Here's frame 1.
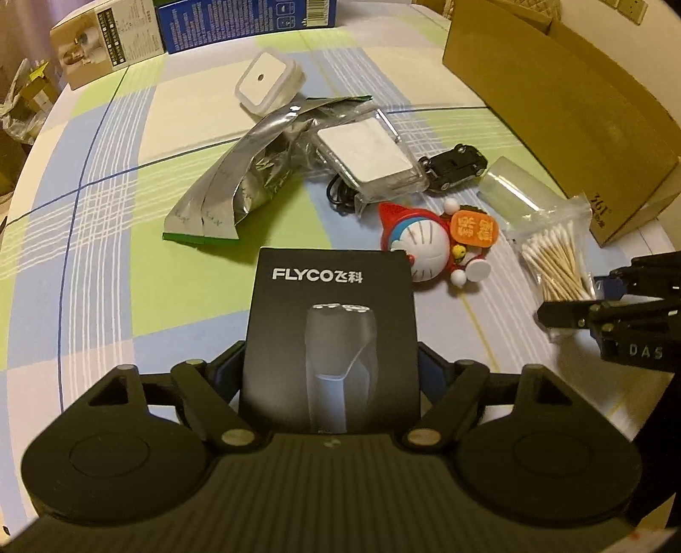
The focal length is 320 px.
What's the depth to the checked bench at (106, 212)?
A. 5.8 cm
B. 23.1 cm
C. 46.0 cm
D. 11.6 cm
B

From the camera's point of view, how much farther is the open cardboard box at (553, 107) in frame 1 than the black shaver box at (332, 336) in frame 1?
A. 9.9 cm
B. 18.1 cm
A

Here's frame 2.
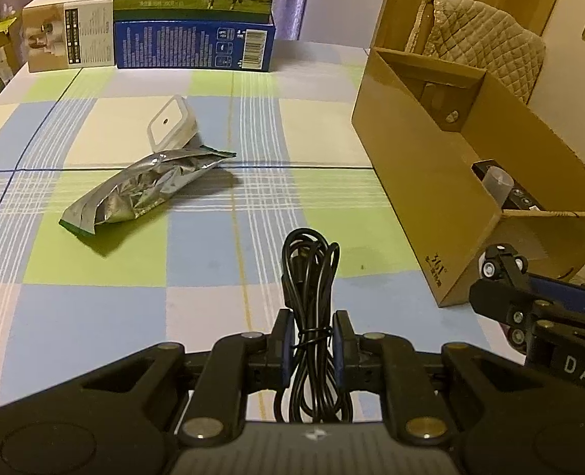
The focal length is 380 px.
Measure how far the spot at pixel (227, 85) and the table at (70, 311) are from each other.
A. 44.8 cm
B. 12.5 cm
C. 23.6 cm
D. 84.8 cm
A

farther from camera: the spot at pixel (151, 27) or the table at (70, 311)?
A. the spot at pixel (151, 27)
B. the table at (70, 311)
A

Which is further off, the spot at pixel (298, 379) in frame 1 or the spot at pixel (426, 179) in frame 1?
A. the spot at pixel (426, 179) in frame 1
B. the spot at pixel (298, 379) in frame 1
A

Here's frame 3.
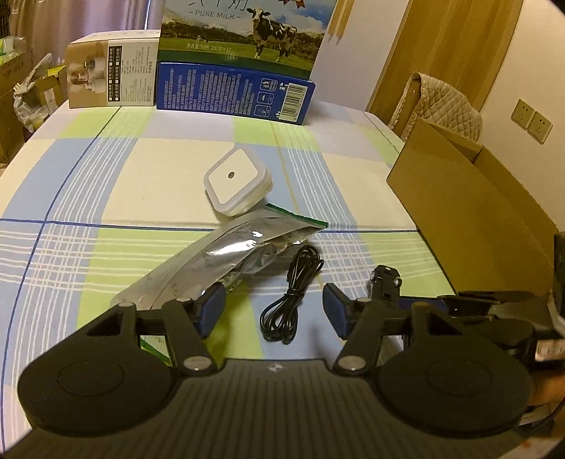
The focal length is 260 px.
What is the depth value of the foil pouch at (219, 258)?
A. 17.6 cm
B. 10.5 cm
A

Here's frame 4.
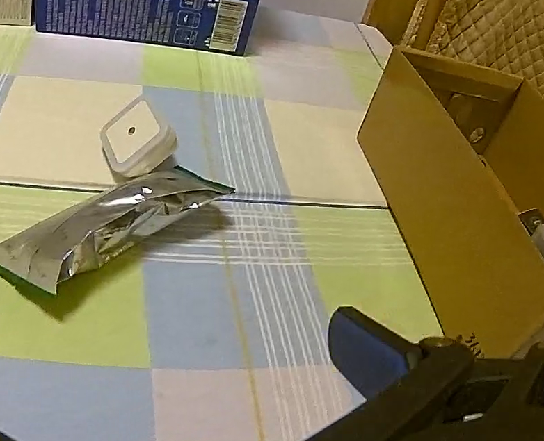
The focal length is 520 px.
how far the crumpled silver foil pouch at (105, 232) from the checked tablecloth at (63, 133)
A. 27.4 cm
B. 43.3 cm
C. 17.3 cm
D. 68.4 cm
C

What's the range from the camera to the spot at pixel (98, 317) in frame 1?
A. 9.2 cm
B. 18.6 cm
B

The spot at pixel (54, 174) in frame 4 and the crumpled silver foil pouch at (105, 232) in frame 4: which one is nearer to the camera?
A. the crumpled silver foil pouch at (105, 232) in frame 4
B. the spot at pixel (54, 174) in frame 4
A

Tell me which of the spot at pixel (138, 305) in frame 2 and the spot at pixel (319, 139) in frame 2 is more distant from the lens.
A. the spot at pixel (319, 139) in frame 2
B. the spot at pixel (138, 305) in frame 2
A

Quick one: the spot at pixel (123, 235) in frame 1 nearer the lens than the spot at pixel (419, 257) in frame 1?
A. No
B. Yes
A

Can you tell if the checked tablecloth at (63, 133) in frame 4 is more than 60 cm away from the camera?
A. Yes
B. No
B

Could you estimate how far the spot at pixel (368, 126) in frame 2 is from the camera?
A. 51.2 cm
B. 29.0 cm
A

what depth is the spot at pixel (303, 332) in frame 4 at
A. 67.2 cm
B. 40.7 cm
B

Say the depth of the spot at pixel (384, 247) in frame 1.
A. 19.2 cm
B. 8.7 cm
A

